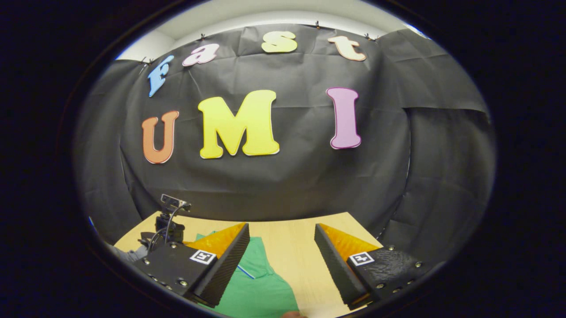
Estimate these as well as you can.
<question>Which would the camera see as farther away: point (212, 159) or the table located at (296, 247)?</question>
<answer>point (212, 159)</answer>
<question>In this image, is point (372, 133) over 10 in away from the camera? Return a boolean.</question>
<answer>true</answer>
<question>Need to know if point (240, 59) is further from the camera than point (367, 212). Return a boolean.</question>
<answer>false</answer>
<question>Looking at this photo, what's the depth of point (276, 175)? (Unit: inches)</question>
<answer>22.3</answer>
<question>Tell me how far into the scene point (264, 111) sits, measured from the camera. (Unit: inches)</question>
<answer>21.6</answer>
